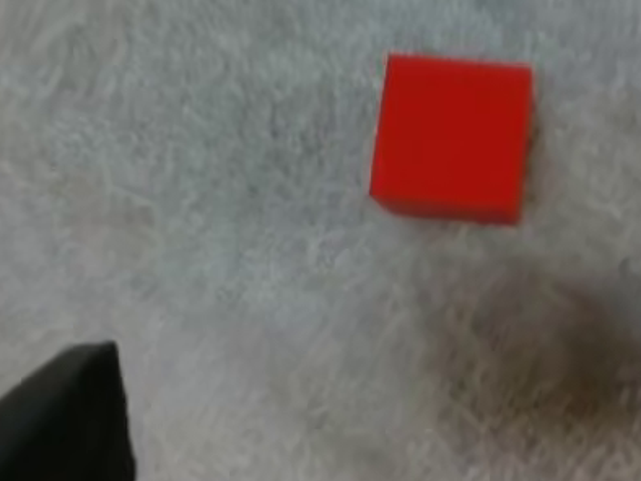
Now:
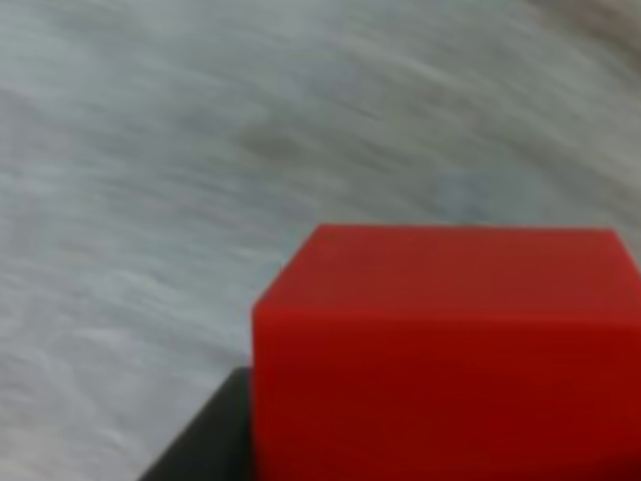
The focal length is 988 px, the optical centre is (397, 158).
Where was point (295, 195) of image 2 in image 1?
[624, 148]
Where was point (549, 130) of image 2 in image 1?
out of view
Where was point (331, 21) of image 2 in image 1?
out of view
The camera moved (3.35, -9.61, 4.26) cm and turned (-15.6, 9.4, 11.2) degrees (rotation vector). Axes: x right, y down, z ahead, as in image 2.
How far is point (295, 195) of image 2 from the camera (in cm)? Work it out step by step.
In image 1: (624, 148)
Lens distortion: small
With the camera's turn undone = (624, 148) rotated by (15.6, -9.4, -11.2) degrees = (431, -154)
Disparity in y = -154 - 195 = -349 px
Pixels from centre = -154 - 158 = -312 px
Depth = (focal length * move down - pixels from centre * move ahead) / disparity = (988 * (-9.61) - (-312) * 4.26) / (-349) = (-9494.68 - (-1329.12)) / (-349) = -8165.56 / (-349) = 23.4 cm
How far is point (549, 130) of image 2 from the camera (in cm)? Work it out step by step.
In image 1: out of view, so can't triangulate
Estimated depth ≈ 23.5 cm
